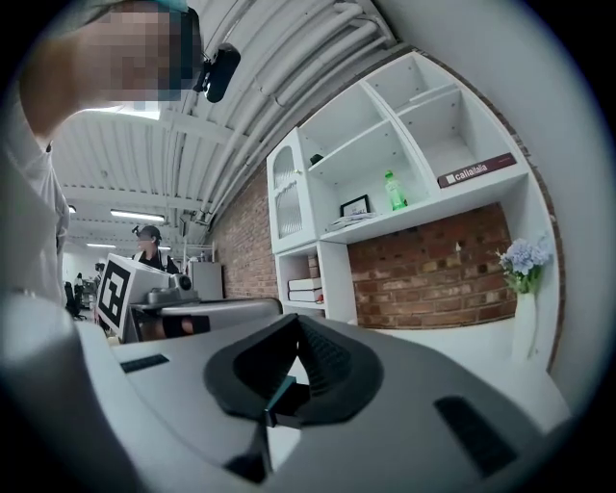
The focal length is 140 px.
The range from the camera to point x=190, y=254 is 2.515 m.
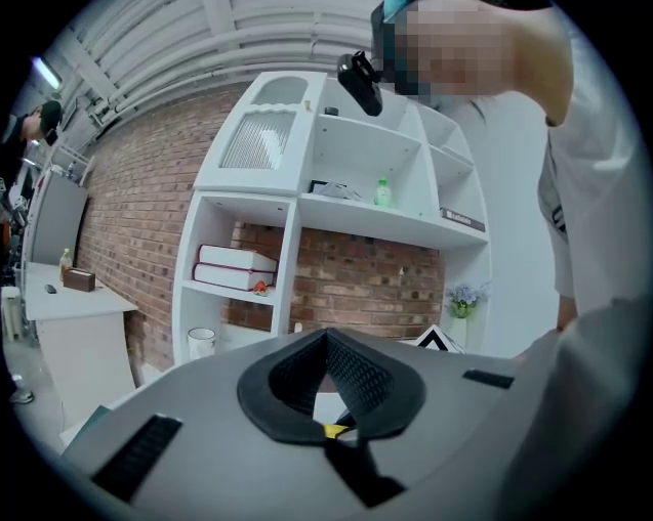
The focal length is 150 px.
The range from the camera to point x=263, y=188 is 0.335 m.
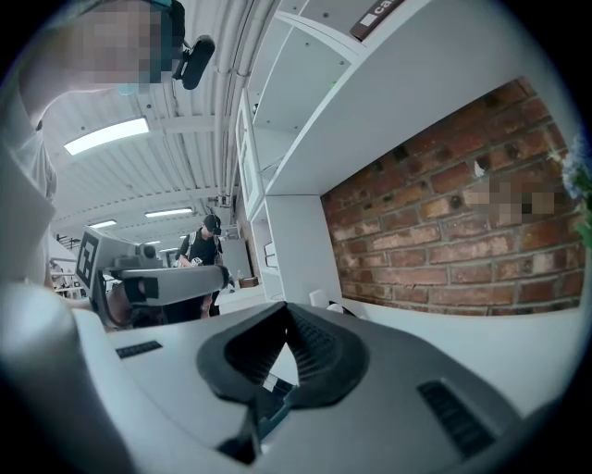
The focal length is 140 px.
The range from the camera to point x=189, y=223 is 3.790 m.
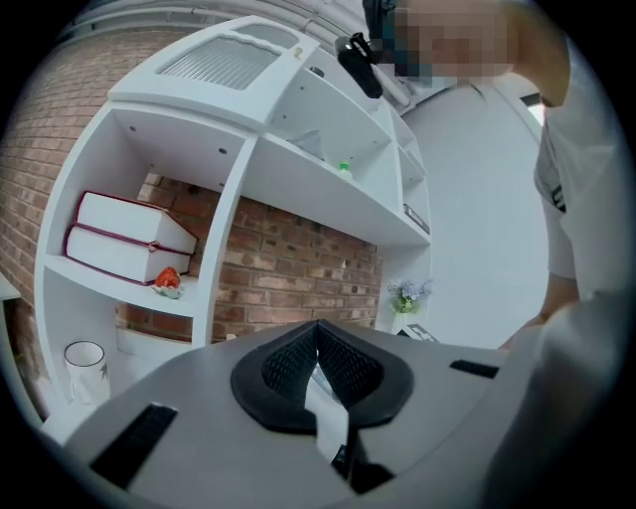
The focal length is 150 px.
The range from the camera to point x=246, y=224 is 0.459 m.
